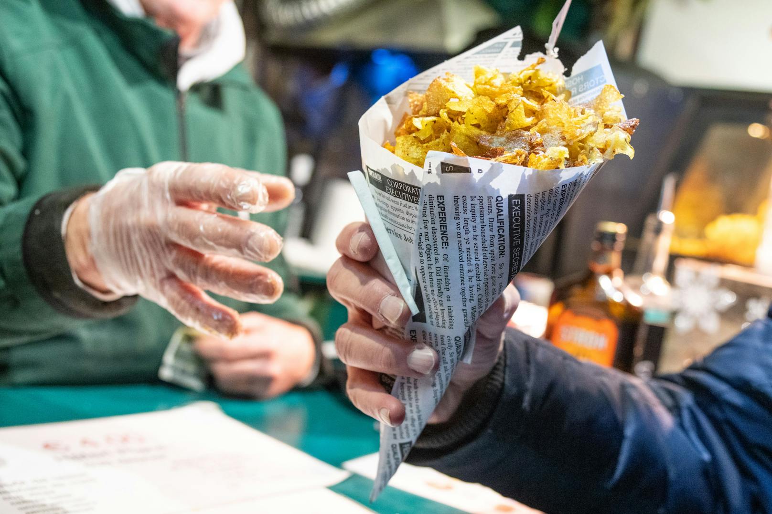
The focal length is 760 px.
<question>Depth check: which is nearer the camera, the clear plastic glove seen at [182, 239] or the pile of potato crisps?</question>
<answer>the pile of potato crisps</answer>
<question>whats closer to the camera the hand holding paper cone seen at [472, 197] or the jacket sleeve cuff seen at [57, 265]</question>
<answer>the hand holding paper cone</answer>
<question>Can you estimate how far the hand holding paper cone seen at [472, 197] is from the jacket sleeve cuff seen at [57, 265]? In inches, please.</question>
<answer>14.9 inches</answer>
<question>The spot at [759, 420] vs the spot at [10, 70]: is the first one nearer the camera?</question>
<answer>yes</answer>
